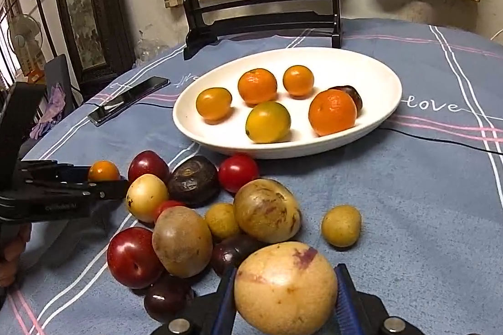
Ignore everything else; how wide is the small yellow fruit at (343, 221) in cm?
That'd be about 2.5 cm.
Say the depth of the tangerine at (333, 113). (in cm)
The camera is 22.7 cm from the tangerine at (333, 113).
Please give distance of the tangerine at (333, 113) from the small yellow fruit at (343, 221). (in cm)
I get 10.5 cm.
Who's farther from the camera here, the white plate at (378, 86) or the small yellow fruit at (343, 221)?
Farther: the white plate
